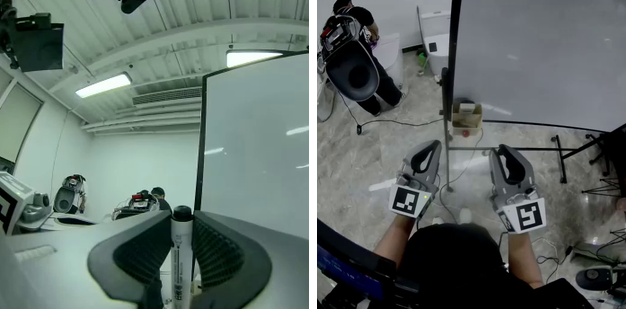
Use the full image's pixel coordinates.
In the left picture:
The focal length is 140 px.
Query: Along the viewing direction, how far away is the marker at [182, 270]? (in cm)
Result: It's 10.0 cm away.
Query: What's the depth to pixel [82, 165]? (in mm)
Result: Roughly 3799 mm.
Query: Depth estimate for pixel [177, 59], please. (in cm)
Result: That's 159.5 cm.
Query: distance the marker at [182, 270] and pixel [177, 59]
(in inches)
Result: Close to 81.4 in.
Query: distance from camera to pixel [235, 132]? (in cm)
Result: I'd estimate 34.8 cm.
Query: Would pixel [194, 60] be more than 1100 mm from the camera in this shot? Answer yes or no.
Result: yes
